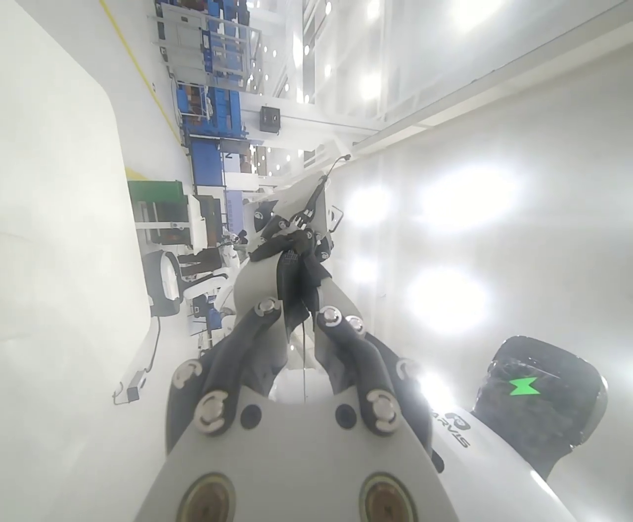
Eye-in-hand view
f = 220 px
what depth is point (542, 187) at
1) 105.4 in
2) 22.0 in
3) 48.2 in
1
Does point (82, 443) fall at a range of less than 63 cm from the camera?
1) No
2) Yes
2
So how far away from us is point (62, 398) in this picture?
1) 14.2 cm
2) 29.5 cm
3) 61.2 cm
2
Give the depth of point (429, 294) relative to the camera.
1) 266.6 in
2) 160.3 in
2
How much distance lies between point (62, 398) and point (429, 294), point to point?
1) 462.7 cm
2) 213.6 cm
1
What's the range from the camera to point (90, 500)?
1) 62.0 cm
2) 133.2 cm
2
